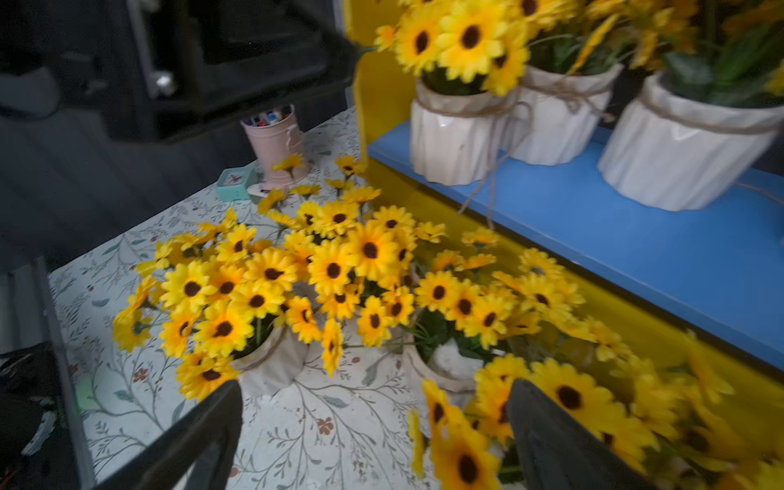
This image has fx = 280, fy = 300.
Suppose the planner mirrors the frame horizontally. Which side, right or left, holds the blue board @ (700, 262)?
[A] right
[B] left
[B] left
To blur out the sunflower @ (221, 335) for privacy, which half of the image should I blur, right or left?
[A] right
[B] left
[B] left
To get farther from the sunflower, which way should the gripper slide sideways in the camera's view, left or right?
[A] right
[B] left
[A] right
